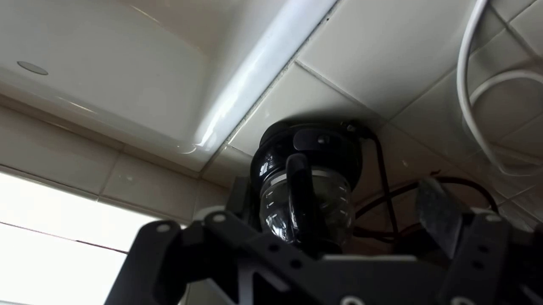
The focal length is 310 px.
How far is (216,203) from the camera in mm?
472

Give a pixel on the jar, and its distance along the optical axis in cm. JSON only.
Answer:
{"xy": [272, 203], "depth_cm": 36.4}

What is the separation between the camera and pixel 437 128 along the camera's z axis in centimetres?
41.4

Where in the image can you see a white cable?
[464, 84]

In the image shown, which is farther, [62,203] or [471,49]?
[62,203]

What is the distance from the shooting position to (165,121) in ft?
1.348

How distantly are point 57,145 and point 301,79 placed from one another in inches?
12.46

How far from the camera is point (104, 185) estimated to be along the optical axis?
15.64 inches

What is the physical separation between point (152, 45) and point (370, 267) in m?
0.372

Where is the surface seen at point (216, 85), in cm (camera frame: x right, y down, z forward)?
(-7.1, -8.4, 38.1)

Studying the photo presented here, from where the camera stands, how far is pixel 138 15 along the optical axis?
1.195 feet

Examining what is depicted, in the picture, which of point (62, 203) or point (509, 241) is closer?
point (509, 241)

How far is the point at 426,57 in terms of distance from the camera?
1.119 feet

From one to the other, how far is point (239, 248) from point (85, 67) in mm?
385

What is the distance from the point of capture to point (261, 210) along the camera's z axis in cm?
38.2

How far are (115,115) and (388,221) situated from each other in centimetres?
47.7

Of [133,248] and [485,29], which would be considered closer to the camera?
[133,248]

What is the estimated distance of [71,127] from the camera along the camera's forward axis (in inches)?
16.16

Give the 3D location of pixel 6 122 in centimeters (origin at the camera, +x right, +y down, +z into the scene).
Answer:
(-32.2, -3.9, 37.6)
